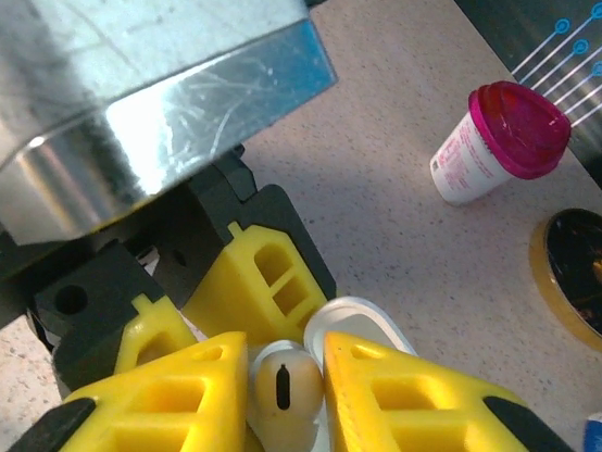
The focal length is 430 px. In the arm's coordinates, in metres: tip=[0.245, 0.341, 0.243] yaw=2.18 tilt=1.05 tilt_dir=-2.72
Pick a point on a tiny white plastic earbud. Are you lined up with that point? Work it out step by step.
Tiny white plastic earbud: at (283, 392)
Going straight down, the gripper lands at: (286, 353)
Gap right in the image ≈ -0.002 m
Gap up in the image ≈ -0.008 m
Image right, in the arm's axes = (cos(yaw), sin(yaw)) = (cos(2.18), sin(2.18)) = (-0.572, 0.820)
Image up, in the arm's axes = (-sin(yaw), cos(yaw)) = (-0.820, -0.572)
Move = gap right * image right + gap up * image up = -0.002 * (-0.572, 0.820) + (-0.008) * (-0.820, -0.572) = (0.008, 0.003) m
Target = tip + move = (0.245, 0.341) + (0.008, 0.003) = (0.253, 0.344) m
Length of the move = sqrt(0.008^2 + 0.003^2) = 0.009 m
Lined up (within 0.02 m)? 0.009 < 0.02, so yes
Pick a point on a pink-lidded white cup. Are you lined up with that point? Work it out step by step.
Pink-lidded white cup: at (497, 143)
Going straight down, the gripper lands at: (286, 353)
Gap right in the image ≈ 0.231 m
Gap up in the image ≈ 0.209 m
Image right, in the arm's axes = (cos(yaw), sin(yaw)) = (cos(2.18), sin(2.18)) = (-0.572, 0.820)
Image up, in the arm's axes = (-sin(yaw), cos(yaw)) = (-0.820, -0.572)
Move = gap right * image right + gap up * image up = 0.231 * (-0.572, 0.820) + 0.209 * (-0.820, -0.572) = (-0.304, 0.070) m
Target = tip + move = (0.245, 0.341) + (-0.304, 0.070) = (-0.059, 0.411) m
Length of the move = sqrt((-0.304)^2 + 0.070^2) = 0.312 m
Lined up (within 0.02 m)? 0.312 >= 0.02, so no
